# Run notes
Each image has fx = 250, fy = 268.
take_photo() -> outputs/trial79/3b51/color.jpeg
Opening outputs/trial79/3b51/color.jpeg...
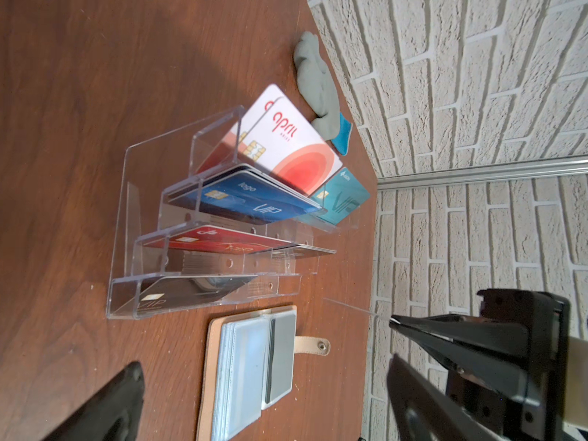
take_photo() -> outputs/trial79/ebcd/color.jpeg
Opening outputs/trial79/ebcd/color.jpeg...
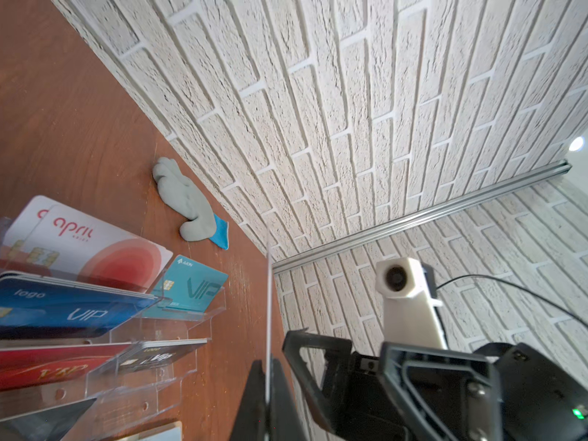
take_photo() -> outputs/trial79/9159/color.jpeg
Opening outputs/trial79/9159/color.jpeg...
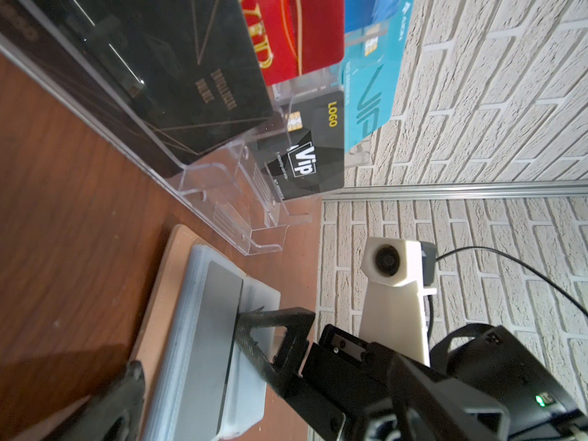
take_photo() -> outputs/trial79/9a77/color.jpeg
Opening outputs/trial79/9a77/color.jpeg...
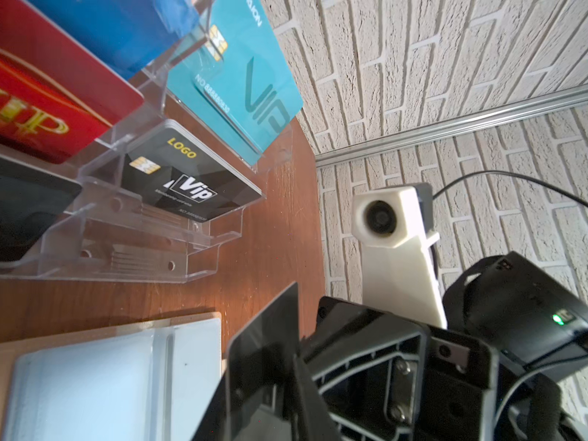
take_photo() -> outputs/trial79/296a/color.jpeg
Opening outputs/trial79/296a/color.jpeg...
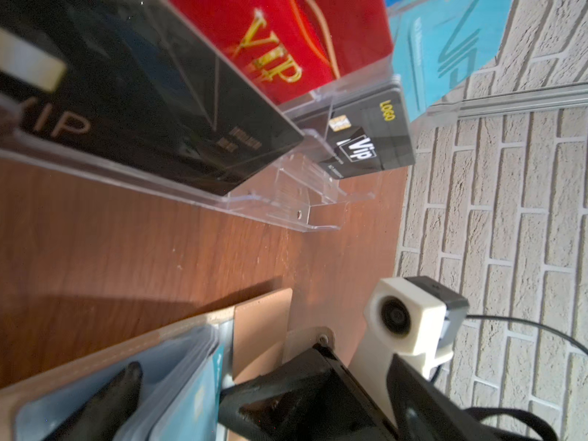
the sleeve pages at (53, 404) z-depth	69 mm
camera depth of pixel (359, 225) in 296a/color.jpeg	367 mm
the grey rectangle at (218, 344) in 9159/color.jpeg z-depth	132 mm
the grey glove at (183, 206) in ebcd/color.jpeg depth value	411 mm
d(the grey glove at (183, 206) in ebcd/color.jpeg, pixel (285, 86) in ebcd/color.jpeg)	276 mm
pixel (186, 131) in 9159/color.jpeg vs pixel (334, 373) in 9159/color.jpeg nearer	pixel (186, 131) in 9159/color.jpeg
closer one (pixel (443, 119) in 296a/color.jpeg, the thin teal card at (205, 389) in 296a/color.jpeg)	the thin teal card at (205, 389) in 296a/color.jpeg
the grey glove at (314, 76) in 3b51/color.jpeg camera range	369 mm
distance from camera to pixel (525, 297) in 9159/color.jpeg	689 mm
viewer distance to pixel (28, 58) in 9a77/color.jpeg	63 mm
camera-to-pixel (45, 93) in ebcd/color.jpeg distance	240 mm
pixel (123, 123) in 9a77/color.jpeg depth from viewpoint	90 mm
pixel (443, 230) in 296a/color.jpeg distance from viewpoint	710 mm
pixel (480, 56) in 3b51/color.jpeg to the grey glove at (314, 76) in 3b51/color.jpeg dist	326 mm
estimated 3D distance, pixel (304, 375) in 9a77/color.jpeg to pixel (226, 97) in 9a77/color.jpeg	128 mm
